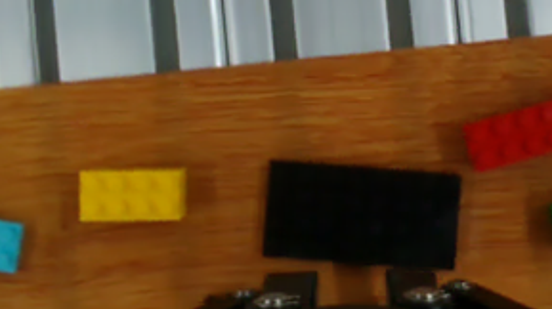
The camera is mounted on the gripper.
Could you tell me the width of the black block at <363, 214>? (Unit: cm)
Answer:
Something like 3.2 cm.
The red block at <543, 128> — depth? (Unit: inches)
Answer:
Roughly 11.0 in from the viewpoint.
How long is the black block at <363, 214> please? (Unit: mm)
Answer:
It measures roughly 64 mm.
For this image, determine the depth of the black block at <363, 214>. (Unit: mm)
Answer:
It's roughly 284 mm from the lens.
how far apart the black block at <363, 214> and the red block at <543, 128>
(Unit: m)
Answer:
0.065 m
